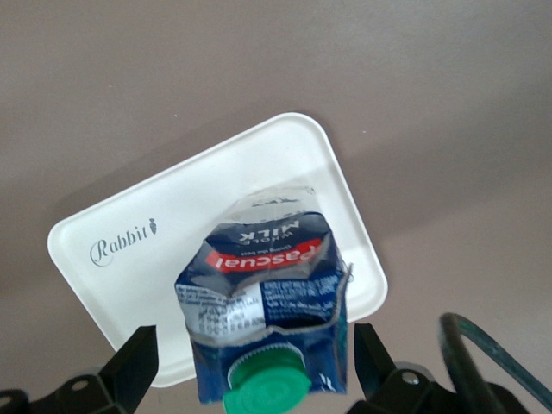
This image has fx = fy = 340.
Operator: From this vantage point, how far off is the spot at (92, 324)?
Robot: 14.5 in
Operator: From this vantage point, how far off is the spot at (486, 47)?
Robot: 10.8 in
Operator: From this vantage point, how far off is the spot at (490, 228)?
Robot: 12.6 in
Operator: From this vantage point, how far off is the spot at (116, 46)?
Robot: 11.5 in
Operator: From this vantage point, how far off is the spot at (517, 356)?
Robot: 14.0 in
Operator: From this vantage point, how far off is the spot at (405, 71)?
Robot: 11.2 in
